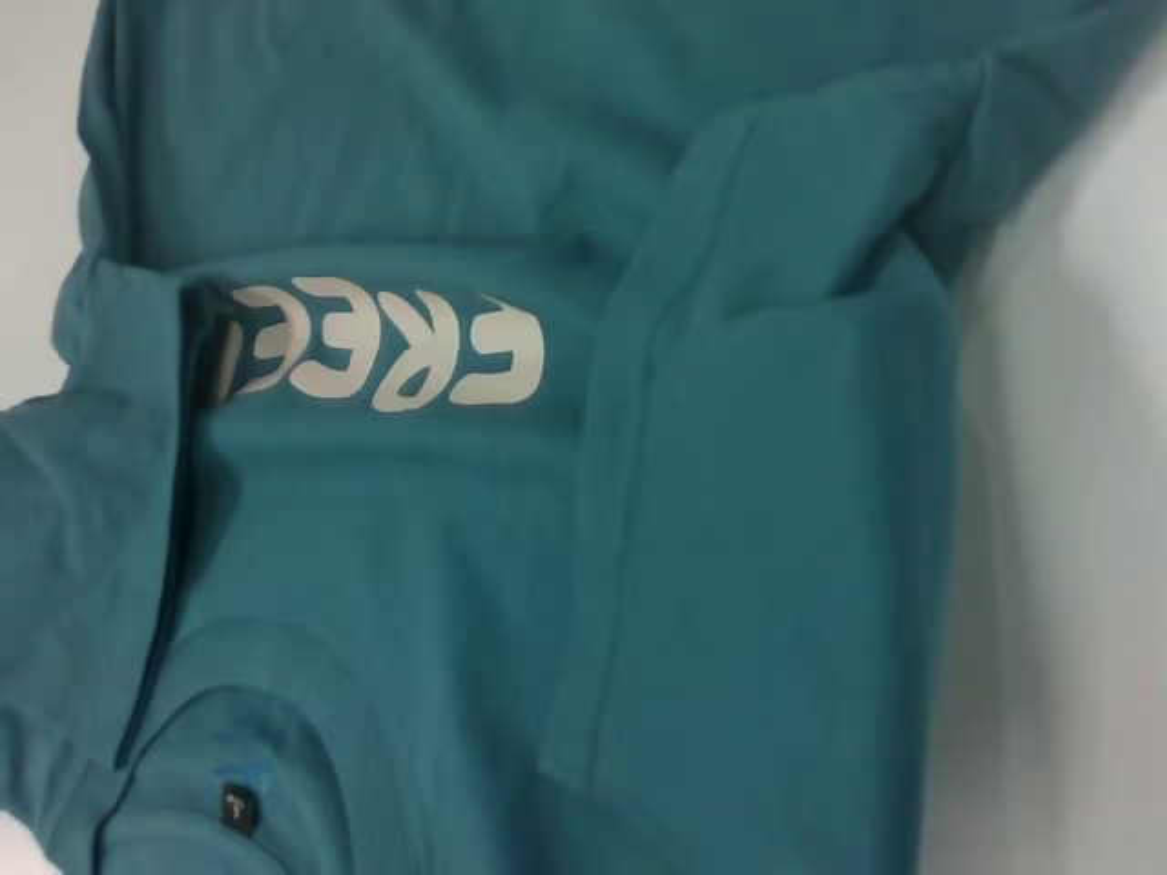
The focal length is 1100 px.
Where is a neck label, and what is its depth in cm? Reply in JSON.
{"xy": [234, 802], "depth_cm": 37.7}
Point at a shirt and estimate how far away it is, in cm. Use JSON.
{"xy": [438, 164], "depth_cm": 39.2}
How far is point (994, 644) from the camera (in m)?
0.247
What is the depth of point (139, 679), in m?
0.412
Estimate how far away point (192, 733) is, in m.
0.400
